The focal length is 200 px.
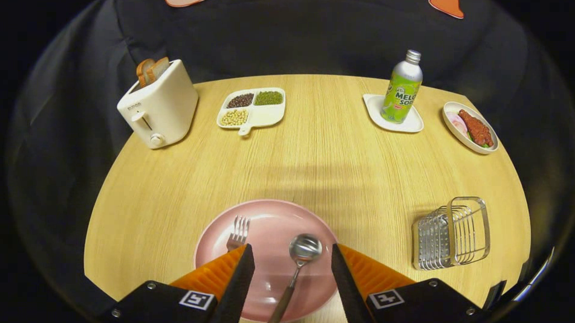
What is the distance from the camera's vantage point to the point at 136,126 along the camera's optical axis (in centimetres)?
33.0

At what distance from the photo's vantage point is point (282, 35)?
526 millimetres

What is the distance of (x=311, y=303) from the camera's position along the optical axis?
0.627 feet

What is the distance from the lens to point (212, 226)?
0.854ft

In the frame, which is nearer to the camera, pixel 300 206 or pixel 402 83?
pixel 300 206

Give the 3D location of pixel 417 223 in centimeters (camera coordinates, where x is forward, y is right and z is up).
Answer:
(23.6, 19.4, -10.4)

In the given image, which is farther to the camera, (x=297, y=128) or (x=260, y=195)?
(x=297, y=128)

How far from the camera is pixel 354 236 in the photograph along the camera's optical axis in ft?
0.854

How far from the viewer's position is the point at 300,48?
567 mm

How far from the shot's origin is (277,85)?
22.95 inches

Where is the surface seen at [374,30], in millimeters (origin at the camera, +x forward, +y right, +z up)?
(443, 268, 481)

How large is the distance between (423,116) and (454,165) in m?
0.183

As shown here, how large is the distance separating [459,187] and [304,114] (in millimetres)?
394

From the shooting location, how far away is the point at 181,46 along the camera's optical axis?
579mm

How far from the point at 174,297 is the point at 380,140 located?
1.389 feet

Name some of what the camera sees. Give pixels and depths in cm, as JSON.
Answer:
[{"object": "plate", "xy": [270, 221], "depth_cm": 28.1}, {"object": "wooden bench", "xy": [324, 149], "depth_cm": 37.7}]

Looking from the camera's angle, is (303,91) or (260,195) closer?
(260,195)

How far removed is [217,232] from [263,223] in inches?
2.84
